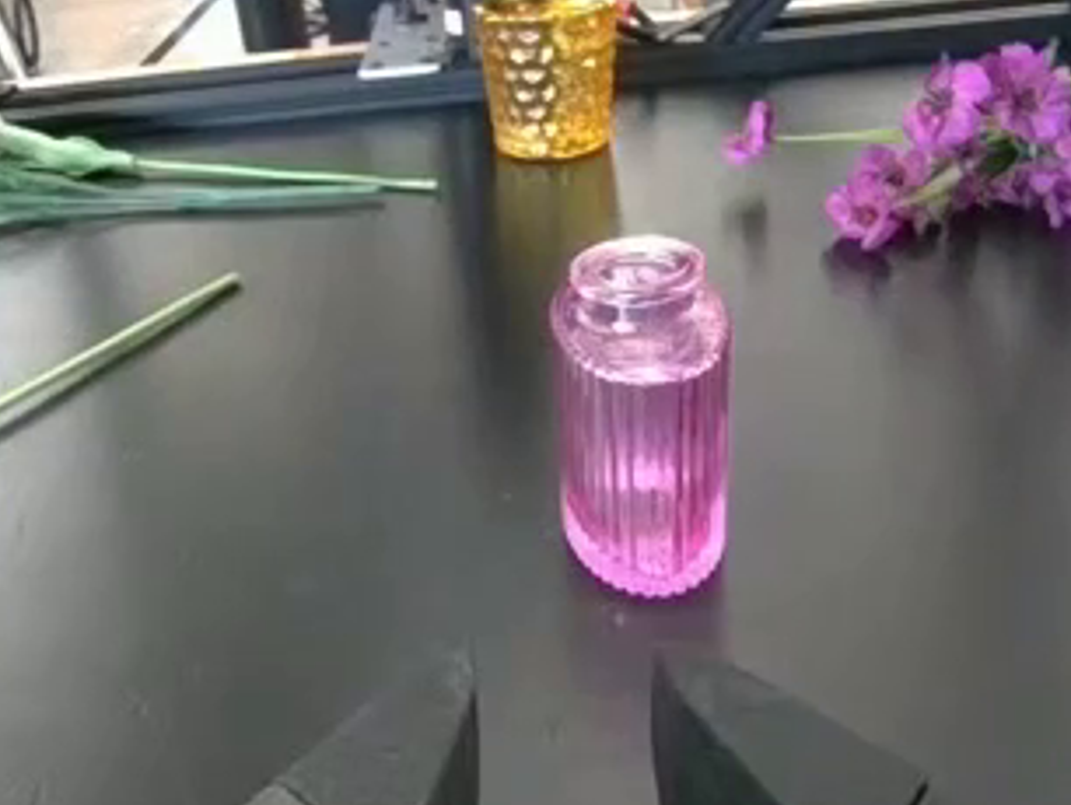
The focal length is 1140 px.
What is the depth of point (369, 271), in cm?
49.3
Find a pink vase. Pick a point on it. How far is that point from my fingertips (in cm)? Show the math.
Where the fingertips would meet: at (570, 689), depth ~ 11.0 cm
Pink vase: at (638, 316), depth ~ 27.4 cm
Forward = object depth - fingertip depth = 27.4 - 11.0 = 16.4 cm
Right of the fingertips ~ 3.2 cm
Down from the fingertips ~ -6.1 cm
Distance = sqrt(forward**2 + right**2 + down**2) = sqrt(16.4**2 + 3.2**2 + (-6.1)**2) = 17.8 cm
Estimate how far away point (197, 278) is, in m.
0.512
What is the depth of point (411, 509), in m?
0.342
